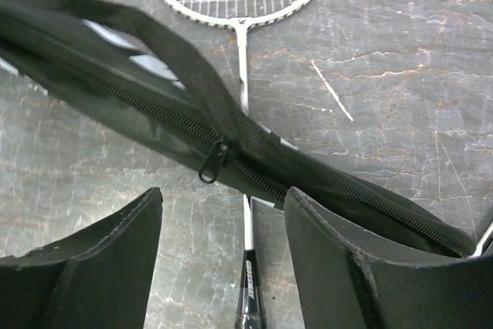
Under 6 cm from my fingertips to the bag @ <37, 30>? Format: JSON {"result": false}
